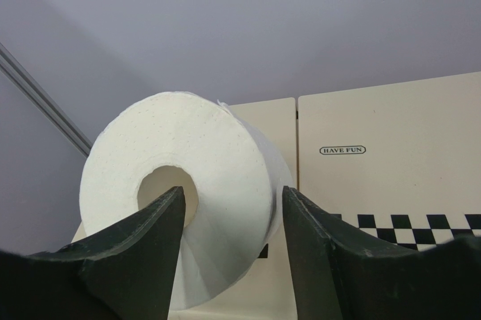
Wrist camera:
Robot, how far forward along the approach axis is the white roll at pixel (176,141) from your fingertips? (Unit: mm) 13 millimeters
In this picture, the white roll is left of the gripper or right? left
